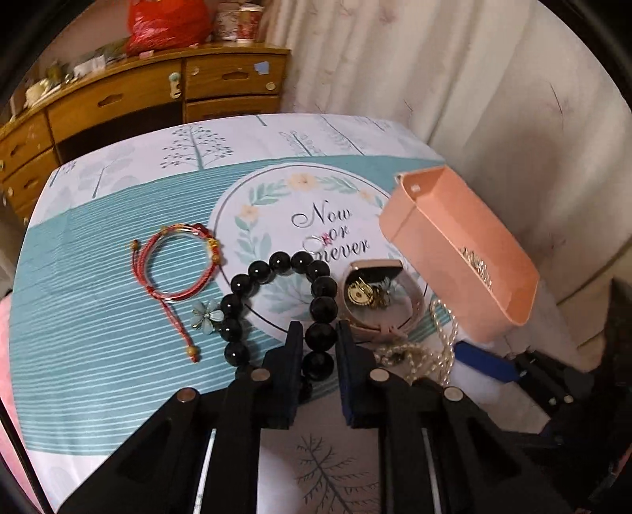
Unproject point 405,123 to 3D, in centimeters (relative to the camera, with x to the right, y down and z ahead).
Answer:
(20.2, -32.4, 44.8)

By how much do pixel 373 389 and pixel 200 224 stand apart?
15.8 cm

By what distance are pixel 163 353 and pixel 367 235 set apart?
18.6 centimetres

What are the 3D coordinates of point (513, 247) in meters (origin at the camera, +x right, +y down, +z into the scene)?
(0.230, -0.024, 0.212)

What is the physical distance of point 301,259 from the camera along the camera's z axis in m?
0.166

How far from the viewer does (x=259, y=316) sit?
15.1 cm

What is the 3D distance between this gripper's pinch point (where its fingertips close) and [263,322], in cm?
3.7

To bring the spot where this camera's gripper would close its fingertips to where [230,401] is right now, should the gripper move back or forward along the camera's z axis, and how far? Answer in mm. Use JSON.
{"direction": "back", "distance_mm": 64}

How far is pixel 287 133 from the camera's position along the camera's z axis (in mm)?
291

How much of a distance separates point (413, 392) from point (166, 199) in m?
0.229

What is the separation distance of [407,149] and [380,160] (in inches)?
4.01

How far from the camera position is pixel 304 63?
0.549m

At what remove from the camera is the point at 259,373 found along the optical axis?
8.0cm

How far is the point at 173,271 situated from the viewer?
0.152 m

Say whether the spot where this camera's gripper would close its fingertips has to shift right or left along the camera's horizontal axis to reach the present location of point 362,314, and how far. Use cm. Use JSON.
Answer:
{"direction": "right", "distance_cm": 3.4}

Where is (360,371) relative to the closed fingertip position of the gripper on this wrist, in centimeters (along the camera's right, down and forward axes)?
(1.8, 0.4, -4.6)

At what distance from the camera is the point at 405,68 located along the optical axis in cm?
37.7

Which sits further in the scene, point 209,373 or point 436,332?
point 436,332

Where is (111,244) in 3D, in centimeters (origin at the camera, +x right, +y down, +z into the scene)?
(-16.6, -1.9, 14.7)

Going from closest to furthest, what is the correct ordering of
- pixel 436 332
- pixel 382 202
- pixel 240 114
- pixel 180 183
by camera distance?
pixel 436 332
pixel 180 183
pixel 382 202
pixel 240 114

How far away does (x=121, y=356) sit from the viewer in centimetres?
11.0

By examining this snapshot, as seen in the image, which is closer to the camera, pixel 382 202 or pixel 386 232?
pixel 386 232

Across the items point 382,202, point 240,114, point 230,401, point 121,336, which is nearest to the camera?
point 230,401

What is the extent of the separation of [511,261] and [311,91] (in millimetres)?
675

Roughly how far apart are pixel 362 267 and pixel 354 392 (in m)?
0.100

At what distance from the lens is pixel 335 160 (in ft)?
0.903

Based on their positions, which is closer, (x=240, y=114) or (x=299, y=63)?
(x=299, y=63)
